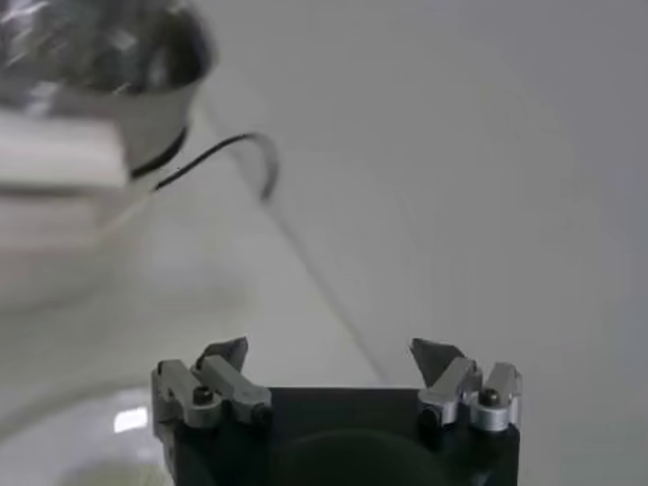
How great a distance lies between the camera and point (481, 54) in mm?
442

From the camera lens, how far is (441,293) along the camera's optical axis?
0.48m

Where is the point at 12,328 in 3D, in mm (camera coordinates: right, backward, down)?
(-226, -303, 62)

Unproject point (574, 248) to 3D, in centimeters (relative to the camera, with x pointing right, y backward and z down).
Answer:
(21.3, -37.1, 0.5)

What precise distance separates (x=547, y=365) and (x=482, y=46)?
1.030 feet

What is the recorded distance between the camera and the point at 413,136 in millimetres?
472

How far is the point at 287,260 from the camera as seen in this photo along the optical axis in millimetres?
461

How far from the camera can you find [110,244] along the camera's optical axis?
1.217ft

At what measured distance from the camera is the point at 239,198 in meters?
0.47

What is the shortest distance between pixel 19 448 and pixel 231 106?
39.0 centimetres

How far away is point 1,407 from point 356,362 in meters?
0.30

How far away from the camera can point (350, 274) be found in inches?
19.49

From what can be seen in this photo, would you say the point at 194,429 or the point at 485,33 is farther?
the point at 485,33

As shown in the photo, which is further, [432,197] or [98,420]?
[432,197]

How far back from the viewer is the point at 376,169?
0.49 m

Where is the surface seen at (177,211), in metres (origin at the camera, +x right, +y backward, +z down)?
(-0.145, -0.422, -0.031)

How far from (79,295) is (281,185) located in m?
0.25

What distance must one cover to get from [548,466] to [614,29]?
0.37 meters

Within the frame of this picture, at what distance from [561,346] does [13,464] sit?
16.55 inches

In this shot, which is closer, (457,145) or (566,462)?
(566,462)

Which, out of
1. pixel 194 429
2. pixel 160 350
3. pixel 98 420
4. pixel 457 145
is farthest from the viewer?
pixel 457 145

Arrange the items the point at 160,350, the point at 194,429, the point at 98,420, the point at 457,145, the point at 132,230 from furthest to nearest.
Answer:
the point at 457,145 → the point at 132,230 → the point at 160,350 → the point at 98,420 → the point at 194,429

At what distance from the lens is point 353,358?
440 millimetres
